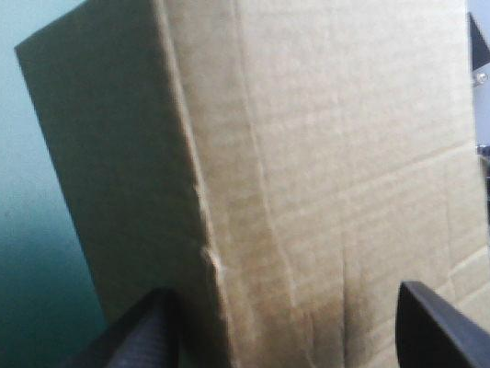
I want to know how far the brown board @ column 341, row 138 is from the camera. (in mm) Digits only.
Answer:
125
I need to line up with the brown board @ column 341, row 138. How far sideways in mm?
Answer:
15 to the right
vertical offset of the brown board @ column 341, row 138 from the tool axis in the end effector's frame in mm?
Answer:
43 up
